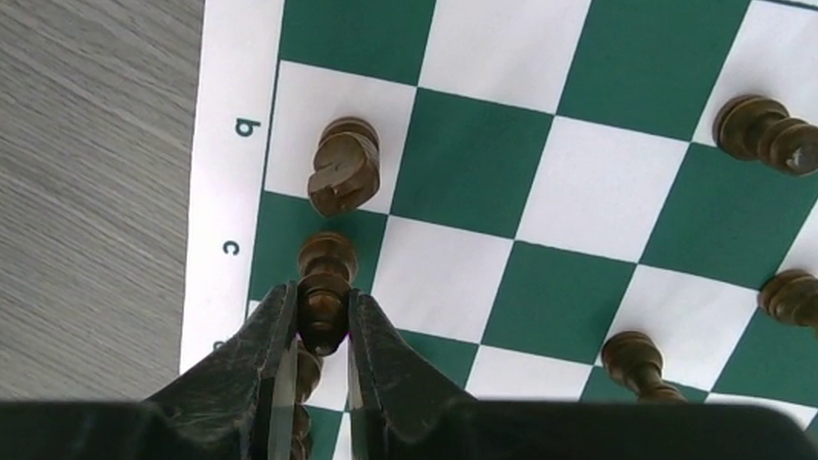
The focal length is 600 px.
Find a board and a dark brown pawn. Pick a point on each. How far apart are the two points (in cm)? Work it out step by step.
Board: pixel (539, 29), depth ≈ 14.8 cm
Dark brown pawn: pixel (754, 126), depth ≈ 14.3 cm
Difference in the image plane ≈ 5.6 cm
Depth difference = 14.8 - 14.3 = 0.5 cm
Straight-line distance = √(difference in the image plane² + depth difference²) = √(5.6² + 0.5²) = 5.6 cm
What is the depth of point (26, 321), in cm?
20.0
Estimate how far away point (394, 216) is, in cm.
17.2
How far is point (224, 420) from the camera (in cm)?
7.0
